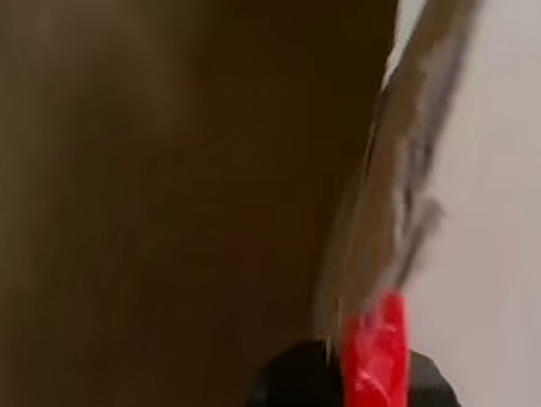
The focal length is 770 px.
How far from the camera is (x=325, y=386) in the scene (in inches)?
2.81

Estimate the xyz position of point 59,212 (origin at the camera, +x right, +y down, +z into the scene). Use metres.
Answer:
(-0.029, 0.001, 0.109)

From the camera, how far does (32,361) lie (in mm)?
101

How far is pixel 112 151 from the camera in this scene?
113 mm

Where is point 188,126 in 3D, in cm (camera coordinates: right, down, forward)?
(-1.2, -1.1, 11.6)

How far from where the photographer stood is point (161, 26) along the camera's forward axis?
0.390ft

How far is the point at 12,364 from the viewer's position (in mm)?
100

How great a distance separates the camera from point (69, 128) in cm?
11.3

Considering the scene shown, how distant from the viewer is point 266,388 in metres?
0.071

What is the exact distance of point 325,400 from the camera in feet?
0.229

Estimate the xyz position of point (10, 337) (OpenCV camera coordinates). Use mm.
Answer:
(-34, 18, 101)

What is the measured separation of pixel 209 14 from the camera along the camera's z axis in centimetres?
12.0
